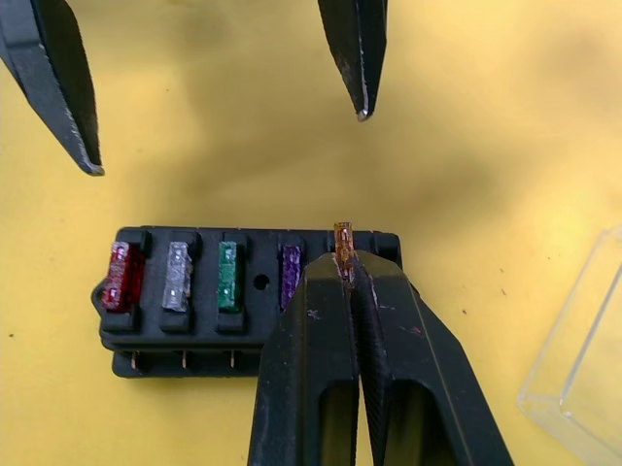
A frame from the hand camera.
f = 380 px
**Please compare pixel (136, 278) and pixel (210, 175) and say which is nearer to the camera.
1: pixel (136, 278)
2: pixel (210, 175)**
1

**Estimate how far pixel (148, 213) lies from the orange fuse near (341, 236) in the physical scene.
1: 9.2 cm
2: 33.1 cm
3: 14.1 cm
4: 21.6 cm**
1

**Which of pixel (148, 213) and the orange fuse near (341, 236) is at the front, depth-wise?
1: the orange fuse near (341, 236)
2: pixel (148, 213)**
1

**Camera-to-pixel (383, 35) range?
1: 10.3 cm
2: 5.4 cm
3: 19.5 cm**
1

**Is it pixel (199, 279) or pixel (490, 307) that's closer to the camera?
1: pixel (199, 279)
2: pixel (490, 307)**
1

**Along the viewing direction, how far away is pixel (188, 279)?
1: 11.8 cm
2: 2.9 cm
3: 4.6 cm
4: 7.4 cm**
1

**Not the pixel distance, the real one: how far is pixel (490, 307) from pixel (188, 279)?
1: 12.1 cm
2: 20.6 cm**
1

